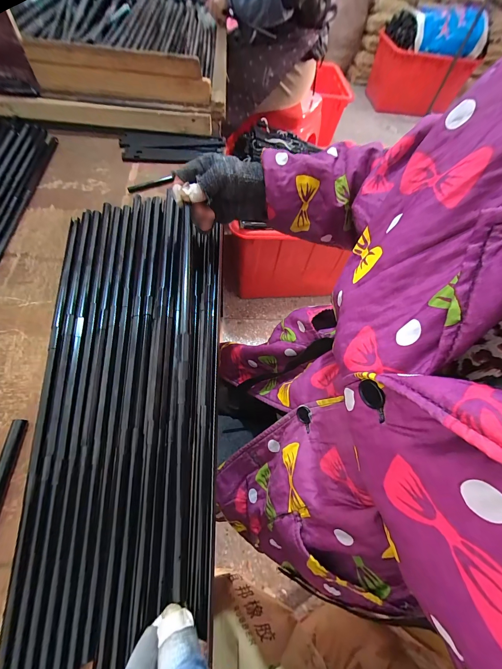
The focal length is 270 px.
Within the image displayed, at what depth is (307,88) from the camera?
1083mm

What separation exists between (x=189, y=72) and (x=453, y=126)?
0.550 meters

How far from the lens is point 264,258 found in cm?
97.6

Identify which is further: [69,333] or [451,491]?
[69,333]

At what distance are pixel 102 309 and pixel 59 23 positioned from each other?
2.490 feet

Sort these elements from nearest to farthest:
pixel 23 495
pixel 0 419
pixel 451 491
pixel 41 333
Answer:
pixel 451 491
pixel 23 495
pixel 0 419
pixel 41 333

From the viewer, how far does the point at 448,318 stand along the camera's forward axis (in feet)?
0.446

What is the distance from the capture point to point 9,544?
8.92 inches

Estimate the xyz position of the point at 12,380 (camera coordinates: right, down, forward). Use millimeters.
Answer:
(-260, 51, 295)

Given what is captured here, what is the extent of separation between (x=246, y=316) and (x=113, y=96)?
2.491ft

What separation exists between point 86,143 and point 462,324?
695 mm

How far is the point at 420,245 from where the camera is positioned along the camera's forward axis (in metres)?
0.176

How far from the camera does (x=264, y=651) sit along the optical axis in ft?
1.415

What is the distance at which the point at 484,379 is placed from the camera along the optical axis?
15.5 centimetres

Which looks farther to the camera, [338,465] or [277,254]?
[277,254]

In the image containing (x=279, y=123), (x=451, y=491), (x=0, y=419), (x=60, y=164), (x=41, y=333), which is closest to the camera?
(x=451, y=491)

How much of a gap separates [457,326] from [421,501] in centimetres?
9.3

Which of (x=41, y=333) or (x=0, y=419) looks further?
(x=41, y=333)

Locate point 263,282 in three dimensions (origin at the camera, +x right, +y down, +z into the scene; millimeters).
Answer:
(52, -210, 1091)

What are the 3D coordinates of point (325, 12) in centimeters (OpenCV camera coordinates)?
(24.2, -104.8, 88.0)

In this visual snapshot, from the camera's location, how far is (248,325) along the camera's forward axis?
110.3 cm

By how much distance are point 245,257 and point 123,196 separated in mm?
530

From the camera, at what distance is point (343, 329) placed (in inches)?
8.49
